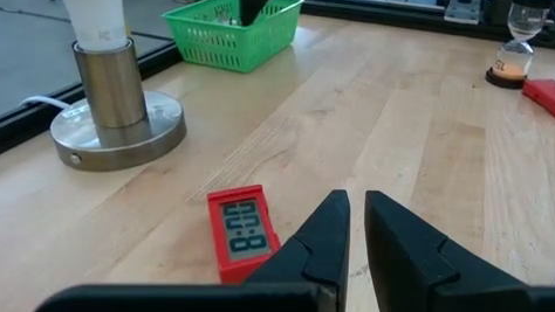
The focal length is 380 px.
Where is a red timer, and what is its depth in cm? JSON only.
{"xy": [247, 240], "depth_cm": 20.8}
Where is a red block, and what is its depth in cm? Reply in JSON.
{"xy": [548, 92], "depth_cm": 37.6}
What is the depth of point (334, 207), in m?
0.092
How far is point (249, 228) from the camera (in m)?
0.215
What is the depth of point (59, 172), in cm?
27.0
